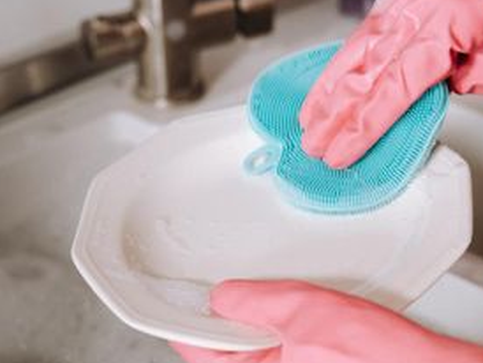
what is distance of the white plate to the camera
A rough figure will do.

From where the picture was taken, the white plate is about 883 millimetres away.

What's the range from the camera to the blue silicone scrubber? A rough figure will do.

The blue silicone scrubber sits 902 millimetres from the camera.

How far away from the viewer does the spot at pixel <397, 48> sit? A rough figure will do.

The depth of the spot at pixel <397, 48> is 888 millimetres.

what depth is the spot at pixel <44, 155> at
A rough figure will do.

The distance from the camera to the spot at pixel <44, 155> is 1167 millimetres.

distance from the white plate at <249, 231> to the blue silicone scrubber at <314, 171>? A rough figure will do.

The direct distance between the white plate at <249, 231> and the blue silicone scrubber at <314, 171> works out to 56 millimetres.

